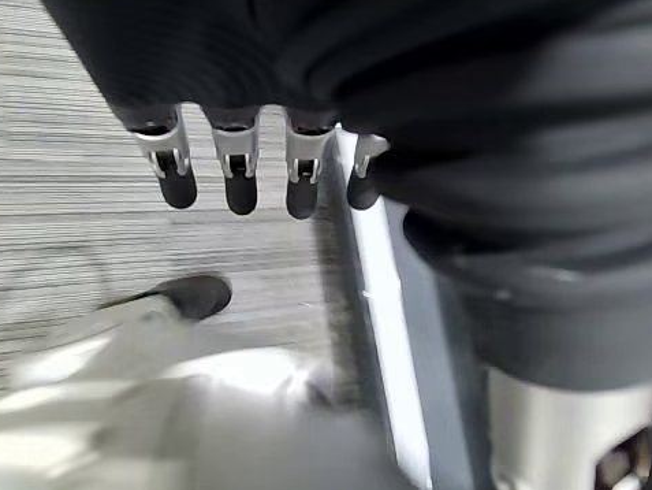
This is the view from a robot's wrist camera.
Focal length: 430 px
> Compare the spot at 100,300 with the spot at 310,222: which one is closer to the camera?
The spot at 100,300
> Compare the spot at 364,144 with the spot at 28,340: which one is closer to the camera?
The spot at 364,144
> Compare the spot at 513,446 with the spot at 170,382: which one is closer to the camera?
The spot at 513,446
